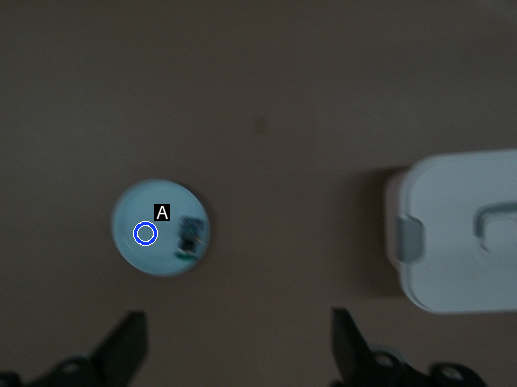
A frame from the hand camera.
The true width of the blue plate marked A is 0.184 metres.
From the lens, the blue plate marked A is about 0.614 metres away.
